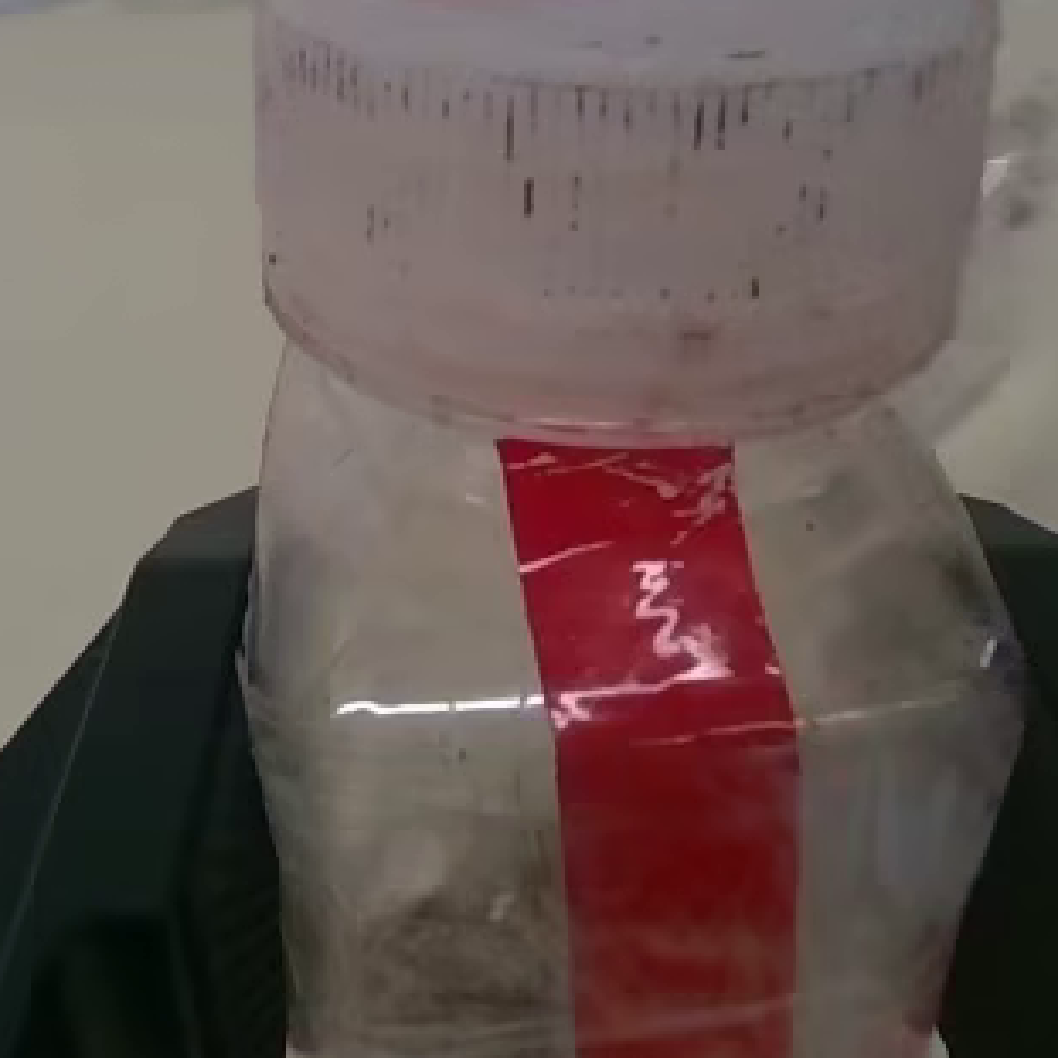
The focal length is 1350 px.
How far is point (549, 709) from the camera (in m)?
0.060
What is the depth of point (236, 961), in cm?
6.4
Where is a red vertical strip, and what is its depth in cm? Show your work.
Position in the image: (665, 699)
Opposite edges: (562, 833), (796, 807)
Size in the image = sqrt((796 - 562)^2 + (833 - 807)^2) = 235 px
Real size: about 1.1 cm
Depth = focal length * real size / size in the image = 1350 * 1.1 / 235 = 6.3 cm
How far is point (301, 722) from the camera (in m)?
0.063
